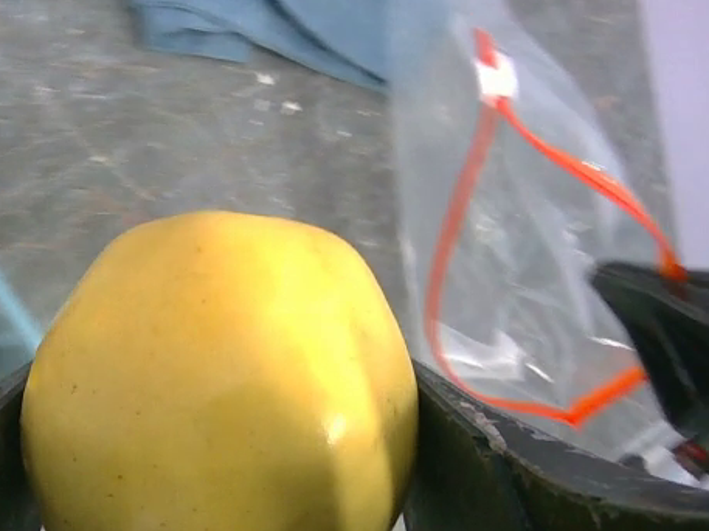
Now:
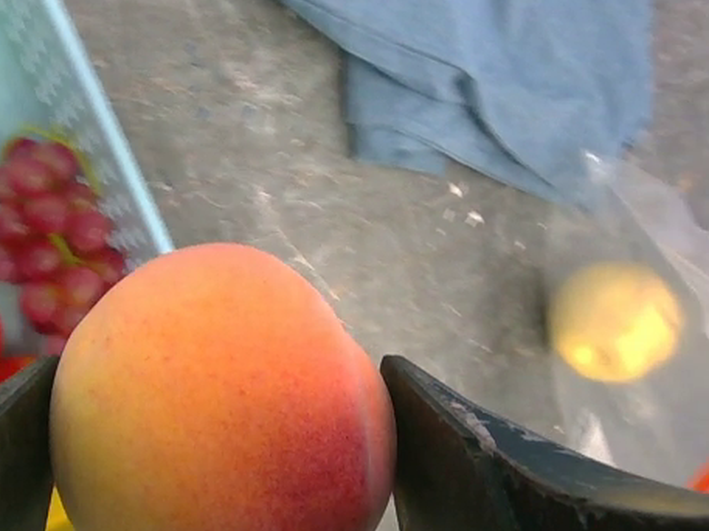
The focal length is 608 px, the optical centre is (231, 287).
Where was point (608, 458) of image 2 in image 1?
[471, 344]
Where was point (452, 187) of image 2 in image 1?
[260, 76]
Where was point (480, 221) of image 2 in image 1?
[297, 110]
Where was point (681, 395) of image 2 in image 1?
[531, 275]
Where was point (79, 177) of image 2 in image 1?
out of view
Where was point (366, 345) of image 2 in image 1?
hidden
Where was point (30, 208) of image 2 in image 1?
out of view
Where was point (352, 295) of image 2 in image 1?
[167, 194]
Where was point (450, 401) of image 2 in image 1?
on the gripper
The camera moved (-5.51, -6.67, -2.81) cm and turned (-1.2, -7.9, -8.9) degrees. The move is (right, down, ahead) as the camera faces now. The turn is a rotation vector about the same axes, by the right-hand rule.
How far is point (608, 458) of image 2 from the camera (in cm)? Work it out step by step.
Same point in image 1: (471, 344)
Lens distortion: small
Corrected for the turn = (471, 344) rotated by (1.2, 7.9, 8.9) degrees = (561, 380)
Disparity in y = 380 - 458 = -78 px
Pixels from centre = 380 - 287 = 93 px
Depth = (focal length * move down - pixels from centre * move ahead) / disparity = (608 * (-6.67) - 93 * (-2.81)) / (-78) = (-4055.36 - (-261.33)) / (-78) = -3794.03 / (-78) = 48.6 cm
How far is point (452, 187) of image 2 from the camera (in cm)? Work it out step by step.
Same point in image 1: (260, 76)
Lens distortion: small
Corrected for the turn = (260, 76) rotated by (1.2, 7.9, 8.9) degrees = (380, 71)
Disparity in y = 71 - 187 = -116 px
Pixels from centre = 71 - 287 = -216 px
Depth = (focal length * move down - pixels from centre * move ahead) / disparity = (608 * (-6.67) - (-216) * (-2.81)) / (-116) = (-4055.36 - 606.96) / (-116) = -4662.32 / (-116) = 40.2 cm
